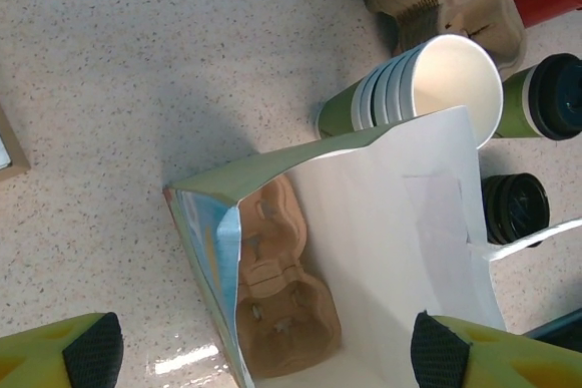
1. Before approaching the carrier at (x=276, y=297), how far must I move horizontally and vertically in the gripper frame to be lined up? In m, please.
right: 0.010, then down: 0.192
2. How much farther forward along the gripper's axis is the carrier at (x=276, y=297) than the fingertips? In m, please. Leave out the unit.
0.225
